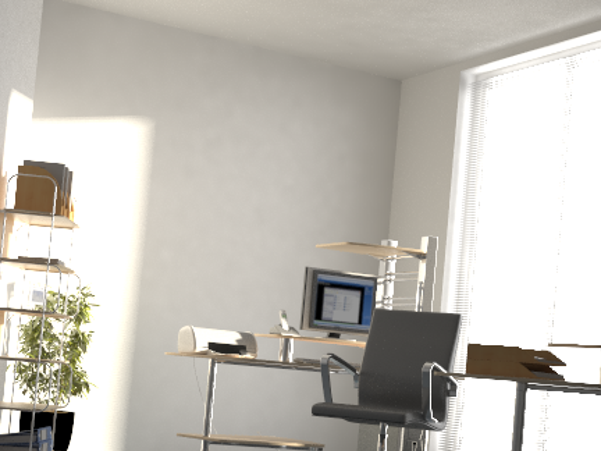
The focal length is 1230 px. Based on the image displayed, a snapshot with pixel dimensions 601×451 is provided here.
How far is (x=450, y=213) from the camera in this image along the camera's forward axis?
8802 mm

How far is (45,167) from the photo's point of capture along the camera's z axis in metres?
6.68

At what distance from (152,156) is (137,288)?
3.01 feet

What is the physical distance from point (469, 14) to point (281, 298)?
8.33ft

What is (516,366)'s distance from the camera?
4.47m

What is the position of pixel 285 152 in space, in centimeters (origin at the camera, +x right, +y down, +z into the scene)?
(-10, -53, 913)

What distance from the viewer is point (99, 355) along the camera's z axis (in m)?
8.38

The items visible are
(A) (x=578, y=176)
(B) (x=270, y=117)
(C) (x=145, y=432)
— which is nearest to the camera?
(A) (x=578, y=176)

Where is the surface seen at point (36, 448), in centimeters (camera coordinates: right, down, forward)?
(-136, 116, 642)

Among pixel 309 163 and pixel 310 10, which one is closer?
pixel 310 10

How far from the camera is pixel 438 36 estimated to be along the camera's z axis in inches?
328

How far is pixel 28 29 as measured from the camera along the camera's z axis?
722 centimetres

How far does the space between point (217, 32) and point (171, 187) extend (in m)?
1.13

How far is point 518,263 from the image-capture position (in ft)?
27.2

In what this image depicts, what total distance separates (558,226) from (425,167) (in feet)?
5.30

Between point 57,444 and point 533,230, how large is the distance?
3.37 metres

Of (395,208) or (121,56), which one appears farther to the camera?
(395,208)

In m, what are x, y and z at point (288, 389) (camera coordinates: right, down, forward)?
(-0.09, 1.20, 9.01)

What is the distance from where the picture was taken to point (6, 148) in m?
6.89

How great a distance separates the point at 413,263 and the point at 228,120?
170cm

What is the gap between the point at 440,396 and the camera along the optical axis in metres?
6.05

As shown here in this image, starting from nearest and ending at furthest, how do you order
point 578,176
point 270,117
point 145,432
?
point 578,176, point 145,432, point 270,117

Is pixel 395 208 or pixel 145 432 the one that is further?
pixel 395 208
